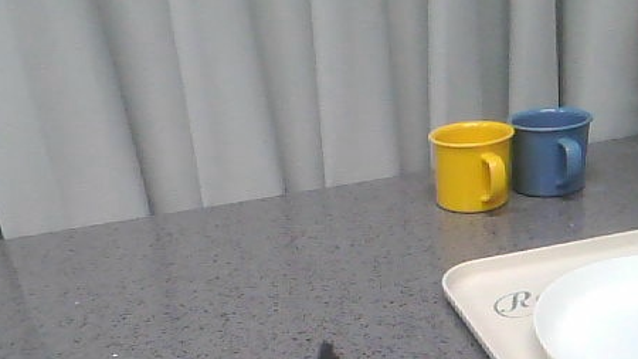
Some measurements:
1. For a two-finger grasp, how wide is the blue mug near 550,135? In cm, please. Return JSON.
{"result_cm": 6.4}
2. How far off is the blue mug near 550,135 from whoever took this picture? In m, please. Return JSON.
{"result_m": 0.626}
